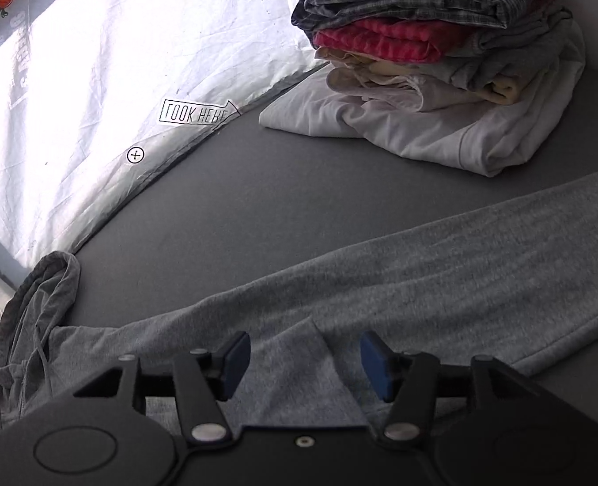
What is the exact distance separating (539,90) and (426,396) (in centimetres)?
31.2

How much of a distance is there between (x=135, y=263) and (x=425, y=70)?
1.184 ft

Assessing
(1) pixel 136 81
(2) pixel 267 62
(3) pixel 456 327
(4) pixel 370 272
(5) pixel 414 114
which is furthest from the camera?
(2) pixel 267 62

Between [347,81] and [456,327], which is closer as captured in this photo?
[456,327]

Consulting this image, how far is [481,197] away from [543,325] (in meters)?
0.106

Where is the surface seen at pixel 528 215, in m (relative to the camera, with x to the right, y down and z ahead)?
(0.150, -0.019, 0.177)

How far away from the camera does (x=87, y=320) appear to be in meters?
0.316

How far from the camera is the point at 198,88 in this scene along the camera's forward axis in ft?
1.584

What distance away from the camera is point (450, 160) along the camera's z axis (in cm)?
22.4

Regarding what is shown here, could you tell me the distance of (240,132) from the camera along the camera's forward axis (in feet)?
1.511

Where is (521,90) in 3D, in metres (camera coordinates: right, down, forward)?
(0.194, -0.137, 0.218)

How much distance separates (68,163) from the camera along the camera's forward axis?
16.44 inches

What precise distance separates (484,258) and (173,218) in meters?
0.328

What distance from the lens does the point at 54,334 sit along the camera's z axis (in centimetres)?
29.4

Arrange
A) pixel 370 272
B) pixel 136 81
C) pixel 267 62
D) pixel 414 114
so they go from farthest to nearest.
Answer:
1. pixel 267 62
2. pixel 136 81
3. pixel 414 114
4. pixel 370 272

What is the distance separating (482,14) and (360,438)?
251 mm

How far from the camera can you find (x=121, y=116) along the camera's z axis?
437 mm

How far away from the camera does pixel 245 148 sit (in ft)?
1.358

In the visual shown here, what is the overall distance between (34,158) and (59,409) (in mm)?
507

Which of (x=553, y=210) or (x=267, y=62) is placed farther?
(x=267, y=62)

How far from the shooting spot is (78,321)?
1.061 feet

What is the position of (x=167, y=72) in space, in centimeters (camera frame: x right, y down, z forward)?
(-20.9, -27.1, 44.2)
